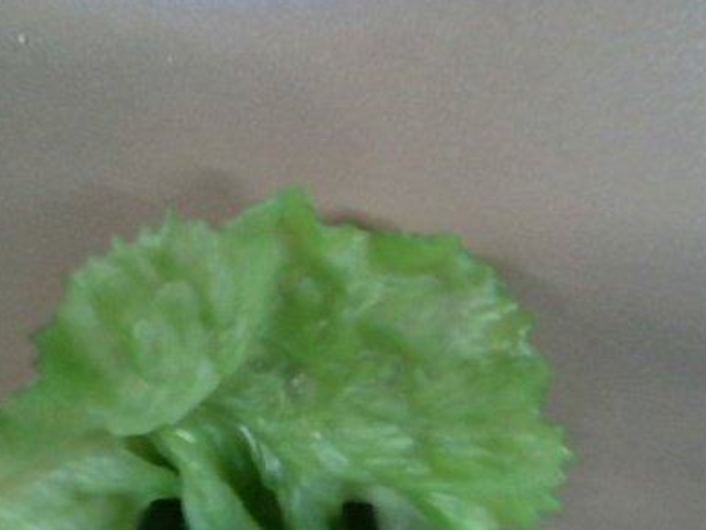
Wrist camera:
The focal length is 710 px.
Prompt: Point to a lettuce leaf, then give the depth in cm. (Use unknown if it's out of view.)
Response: [308, 376], 13.0 centimetres

